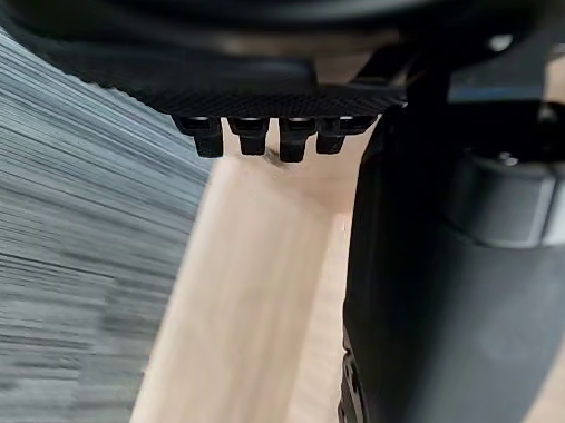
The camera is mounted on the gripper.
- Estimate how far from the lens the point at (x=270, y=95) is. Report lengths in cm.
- 6.5 cm
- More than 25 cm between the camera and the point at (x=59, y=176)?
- Yes
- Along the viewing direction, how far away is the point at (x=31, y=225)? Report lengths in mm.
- 517 mm
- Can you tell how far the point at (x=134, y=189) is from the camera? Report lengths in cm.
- 62.1 cm
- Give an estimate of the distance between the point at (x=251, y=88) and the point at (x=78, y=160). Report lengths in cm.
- 61.2 cm
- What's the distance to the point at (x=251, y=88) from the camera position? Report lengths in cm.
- 5.8 cm
